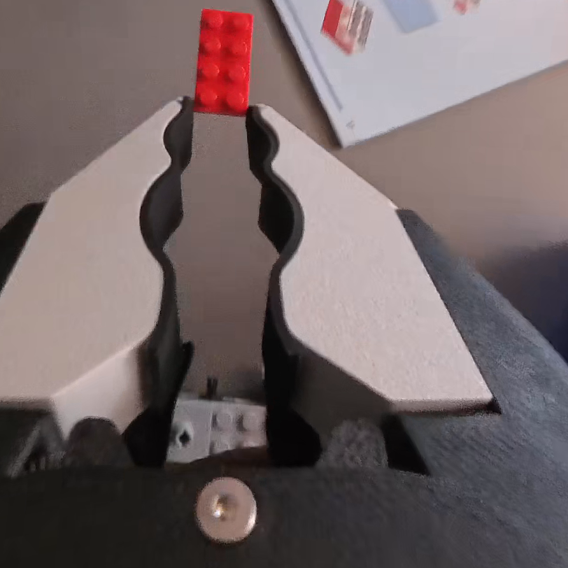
the point at column 423, row 314 depth value ... 8.3 centimeters
the point at column 230, row 264 distance to camera ... 18.9 centimeters
viewer distance to the point at column 253, row 7 ... 19.2 centimeters
the point at column 188, row 16 observed depth ... 18.7 centimeters
the point at column 475, row 298 depth value ... 8.6 centimeters
